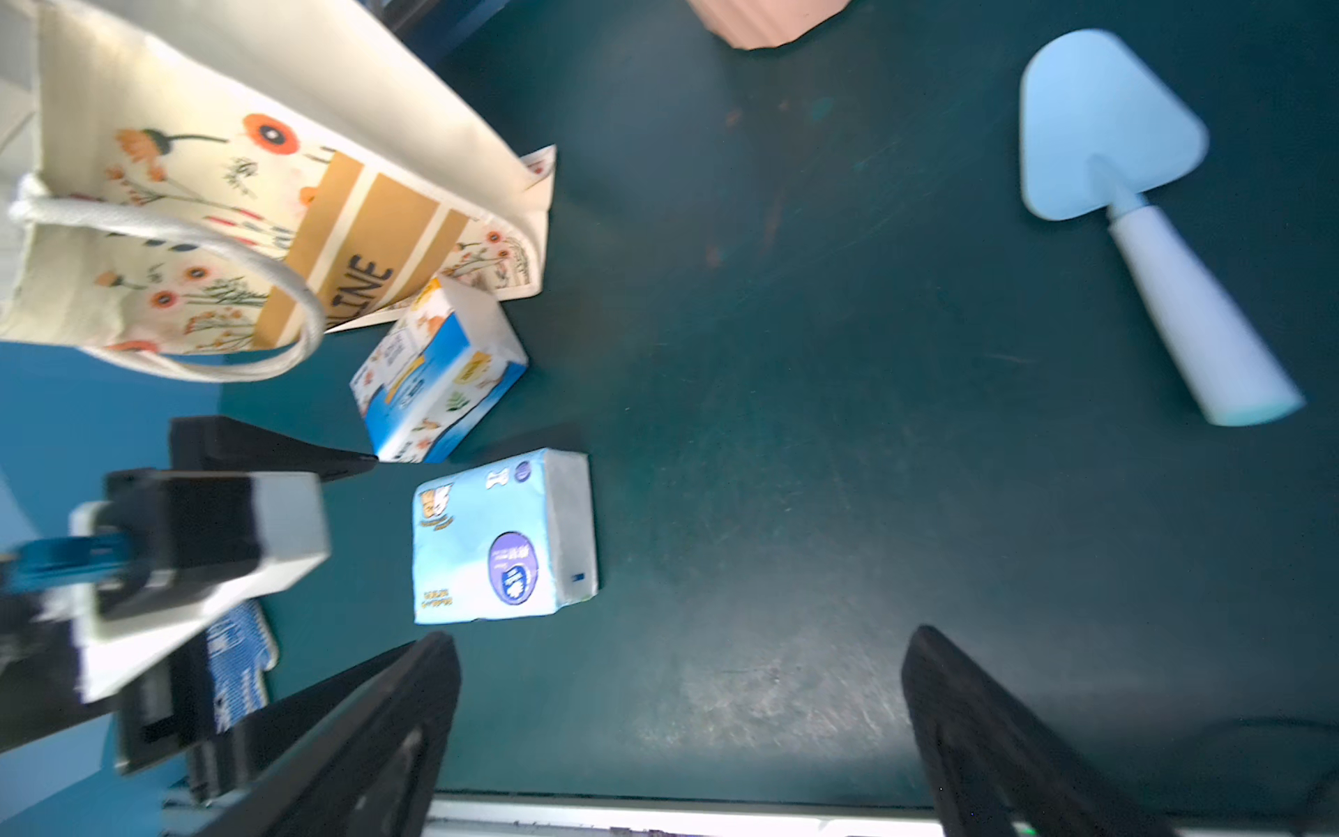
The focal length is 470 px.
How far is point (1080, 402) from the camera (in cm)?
24.2
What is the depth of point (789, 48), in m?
0.35
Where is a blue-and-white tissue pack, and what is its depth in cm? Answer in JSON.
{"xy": [504, 524], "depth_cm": 32.7}
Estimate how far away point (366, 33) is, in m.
0.33
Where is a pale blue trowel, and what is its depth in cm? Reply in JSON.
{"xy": [1113, 137], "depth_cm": 24.5}
